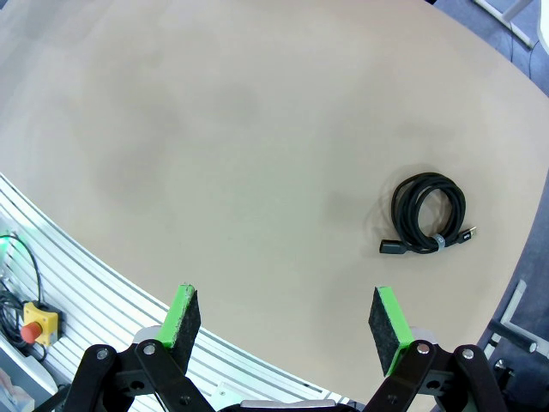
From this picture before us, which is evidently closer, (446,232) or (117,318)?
(446,232)

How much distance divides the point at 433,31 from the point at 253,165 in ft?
1.16

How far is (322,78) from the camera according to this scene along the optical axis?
38.4 cm

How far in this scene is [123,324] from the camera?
0.54m

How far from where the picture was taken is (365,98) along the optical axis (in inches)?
15.05

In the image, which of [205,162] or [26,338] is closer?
[205,162]

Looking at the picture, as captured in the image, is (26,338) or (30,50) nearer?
(30,50)

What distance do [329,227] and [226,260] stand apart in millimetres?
135

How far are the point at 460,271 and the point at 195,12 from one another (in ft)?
1.78

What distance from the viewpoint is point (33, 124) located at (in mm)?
398

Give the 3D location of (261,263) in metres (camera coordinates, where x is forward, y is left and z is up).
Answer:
(0.384, 0.018, -0.063)

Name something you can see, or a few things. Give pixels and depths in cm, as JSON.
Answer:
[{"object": "red button", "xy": [35, 324], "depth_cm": 47.4}]

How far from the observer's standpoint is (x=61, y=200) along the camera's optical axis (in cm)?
39.4

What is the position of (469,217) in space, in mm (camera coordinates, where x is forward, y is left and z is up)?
(377, -272, -6)

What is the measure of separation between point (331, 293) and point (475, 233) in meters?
0.22

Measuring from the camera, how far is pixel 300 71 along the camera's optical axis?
1.264ft

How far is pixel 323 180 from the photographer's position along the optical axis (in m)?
0.38

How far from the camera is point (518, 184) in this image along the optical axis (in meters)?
0.37
